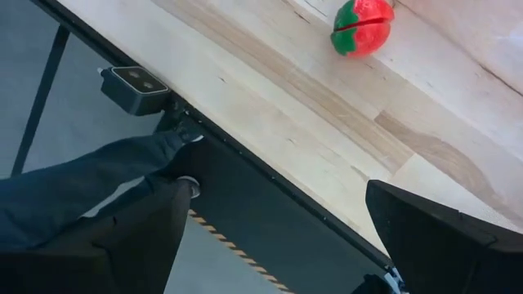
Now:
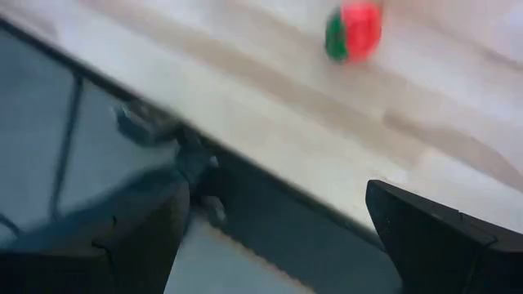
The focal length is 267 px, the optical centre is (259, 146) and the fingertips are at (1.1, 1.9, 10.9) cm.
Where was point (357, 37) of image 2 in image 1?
[366, 32]
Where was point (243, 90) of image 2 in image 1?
[241, 69]
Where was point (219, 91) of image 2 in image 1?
[216, 67]
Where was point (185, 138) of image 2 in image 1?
[172, 110]
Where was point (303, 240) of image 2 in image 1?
[277, 229]
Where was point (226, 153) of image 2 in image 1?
[212, 131]
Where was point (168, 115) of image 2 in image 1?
[158, 83]
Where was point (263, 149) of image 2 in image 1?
[252, 132]
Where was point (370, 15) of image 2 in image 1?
[383, 11]
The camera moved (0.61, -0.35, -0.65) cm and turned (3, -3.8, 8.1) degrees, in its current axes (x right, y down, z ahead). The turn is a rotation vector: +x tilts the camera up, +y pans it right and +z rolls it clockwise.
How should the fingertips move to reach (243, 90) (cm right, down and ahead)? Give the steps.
Same point in image 1: (241, 69)
Lens distortion: small
Corrected for the turn = (241, 69) rotated by (-3, 3.8, -8.1) degrees = (249, 86)
Parallax in x = 249 - 243 = 6 px, too small to triangulate
Depth: about 27.3 cm
Right of the camera = (x - centre x) * depth / focal length = (243 - 259) * 27.3 / 267 = -1.6 cm
Down from the camera = (y - centre y) * depth / focal length = (90 - 146) * 27.3 / 267 = -5.7 cm
From the fingertips = (right, down, depth) - fingertips = (-1.6, -5.7, 27.3) - (1.1, 1.9, 10.9) = (-2.7, -7.6, 16.4) cm
Would closing now pinch that exact spot? no
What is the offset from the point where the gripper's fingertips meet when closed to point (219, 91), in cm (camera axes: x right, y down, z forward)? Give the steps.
Same point in image 1: (216, 67)
Lens distortion: small
Corrected for the turn = (216, 67) rotated by (-3, 3.8, -8.1) degrees = (225, 88)
Parallax in x = 225 - 219 = 6 px, too small to triangulate
Depth: about 28.1 cm
Right of the camera = (x - centre x) * depth / focal length = (219 - 259) * 28.1 / 267 = -4.2 cm
Down from the camera = (y - centre y) * depth / focal length = (91 - 146) * 28.1 / 267 = -5.8 cm
From the fingertips = (right, down, depth) - fingertips = (-4.2, -5.8, 28.1) - (1.1, 1.9, 10.9) = (-5.3, -7.7, 17.2) cm
Would closing now pinch that exact spot? no
